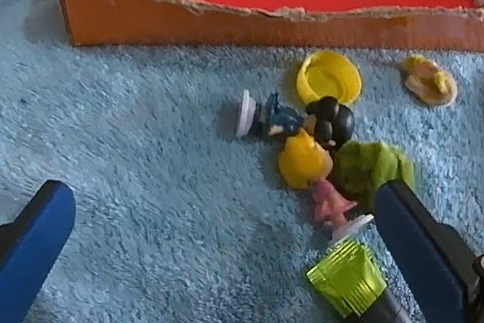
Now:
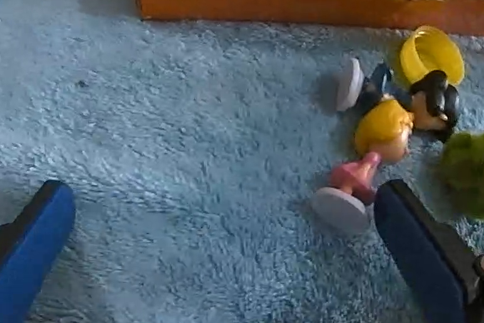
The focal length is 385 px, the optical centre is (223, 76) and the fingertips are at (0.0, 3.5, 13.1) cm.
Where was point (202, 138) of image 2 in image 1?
[116, 145]
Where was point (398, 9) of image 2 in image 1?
[300, 29]
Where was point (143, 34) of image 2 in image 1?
[74, 59]
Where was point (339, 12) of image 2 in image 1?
[243, 34]
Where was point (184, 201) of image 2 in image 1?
[98, 195]
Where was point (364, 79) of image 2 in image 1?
[256, 106]
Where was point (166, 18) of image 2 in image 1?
[93, 44]
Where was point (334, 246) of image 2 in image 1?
[225, 236]
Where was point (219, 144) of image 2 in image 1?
[129, 150]
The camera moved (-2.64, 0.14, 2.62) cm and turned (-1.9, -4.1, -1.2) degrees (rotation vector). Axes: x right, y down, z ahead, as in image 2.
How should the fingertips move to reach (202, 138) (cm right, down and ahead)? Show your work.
Same point in image 1: (116, 145)
Lens distortion: small
With the camera's turn undone = (116, 145) rotated by (1.9, 4.1, 1.2) degrees = (144, 129)
Parallax in x = 144 - 202 = -58 px
Pixels from centre = 144 - 223 = -79 px
Depth = (focal length × move right - pixels from centre × move ahead) / parallax = (385 × (-2.64) - (-79) × 2.62) / (-58) = (-1016.4 - (-206.98)) / (-58) = -809.42 / (-58) = 14.0 cm
Right of the camera = (x - centre x) × depth / focal length = (202 - 223) × 14.0 / 385 = -0.8 cm
Down from the camera = (y - centre y) × depth / focal length = (138 - 76) × 14.0 / 385 = 2.3 cm
From the fingertips = (right, down, depth) - fingertips = (-0.8, 2.3, 14.0) - (0.0, 3.5, 13.1) = (-0.8, -1.2, 0.9) cm
Would the fingertips close on that exact spot? maybe
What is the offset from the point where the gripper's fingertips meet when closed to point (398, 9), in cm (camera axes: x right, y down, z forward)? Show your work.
Same point in image 1: (300, 29)
Lens distortion: too large to triangulate
Depth by eye ≈ 14.8 cm
Right of the camera ≈ 7.3 cm
Down from the camera ≈ -2.8 cm
From the fingertips = (right, down, depth) - fingertips = (7.3, -2.8, 14.8) - (0.0, 3.5, 13.1) = (7.3, -6.3, 1.7) cm
Would the fingertips close on that exact spot? no
